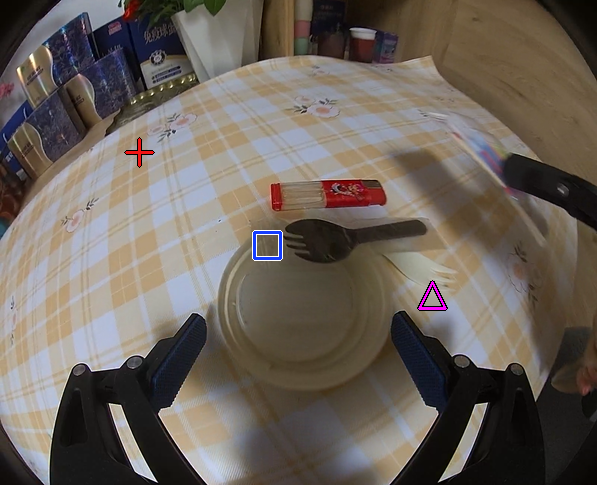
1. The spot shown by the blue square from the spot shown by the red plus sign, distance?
Just about 20.7 cm.
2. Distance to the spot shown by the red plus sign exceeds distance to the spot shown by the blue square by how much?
Around 6.0 cm, I think.
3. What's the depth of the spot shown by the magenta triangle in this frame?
The camera is 13.0 cm from the spot shown by the magenta triangle.
